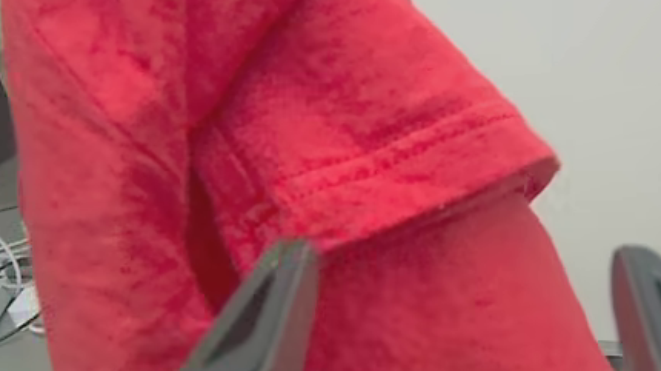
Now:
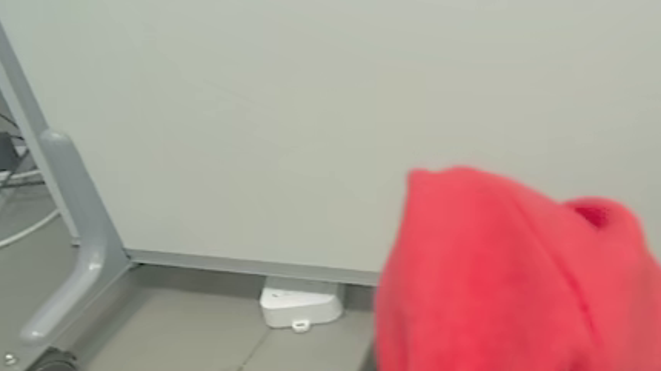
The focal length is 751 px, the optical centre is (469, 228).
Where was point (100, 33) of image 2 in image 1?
hidden
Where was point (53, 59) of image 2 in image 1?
hidden
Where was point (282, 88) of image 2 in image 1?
hidden
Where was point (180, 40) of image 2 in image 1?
hidden
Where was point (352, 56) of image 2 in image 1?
hidden
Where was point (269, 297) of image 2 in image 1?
hidden
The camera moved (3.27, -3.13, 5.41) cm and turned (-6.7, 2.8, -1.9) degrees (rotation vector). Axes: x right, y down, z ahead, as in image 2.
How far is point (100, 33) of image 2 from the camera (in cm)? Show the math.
Same point in image 1: hidden, so can't triangulate
Depth ≈ 72.8 cm
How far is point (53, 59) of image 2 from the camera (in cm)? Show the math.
Same point in image 1: hidden, so can't triangulate
Depth ≈ 76.5 cm
